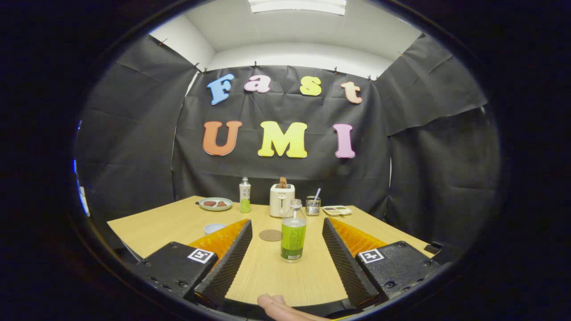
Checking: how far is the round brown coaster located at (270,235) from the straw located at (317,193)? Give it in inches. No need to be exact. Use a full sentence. The straight-line distance between the round brown coaster located at (270,235) and the straw located at (317,193) is 16in.
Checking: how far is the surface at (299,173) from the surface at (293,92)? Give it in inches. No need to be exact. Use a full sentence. The straight-line distance between the surface at (299,173) and the surface at (293,92) is 30in.
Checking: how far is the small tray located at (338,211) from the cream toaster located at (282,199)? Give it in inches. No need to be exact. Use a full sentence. The straight-line distance between the small tray located at (338,211) and the cream toaster located at (282,199) is 13in.
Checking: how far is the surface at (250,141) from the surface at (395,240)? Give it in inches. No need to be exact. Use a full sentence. The straight-line distance between the surface at (250,141) and the surface at (395,240) is 42in.
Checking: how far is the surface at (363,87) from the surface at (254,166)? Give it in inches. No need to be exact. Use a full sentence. The straight-line distance between the surface at (363,87) and the surface at (254,166) is 52in.
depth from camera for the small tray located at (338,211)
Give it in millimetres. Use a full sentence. The camera is separated from the small tray located at (338,211) by 745mm.
